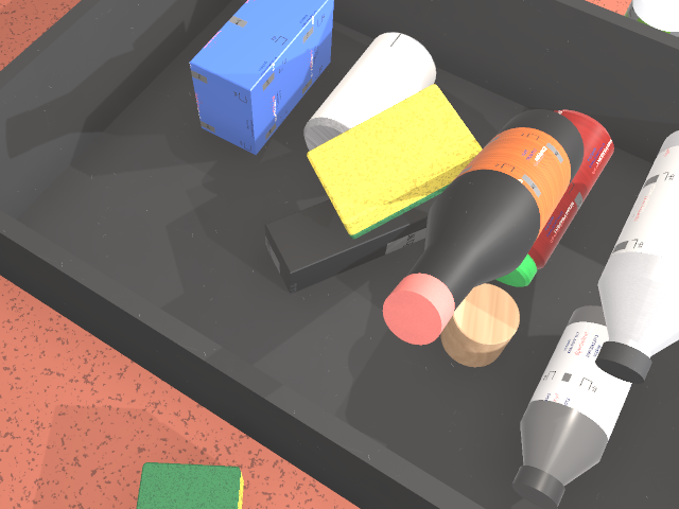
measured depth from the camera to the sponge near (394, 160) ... 50.7 cm
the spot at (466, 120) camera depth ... 64.2 cm
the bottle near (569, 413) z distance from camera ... 45.7 cm
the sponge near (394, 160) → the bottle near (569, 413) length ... 20.8 cm
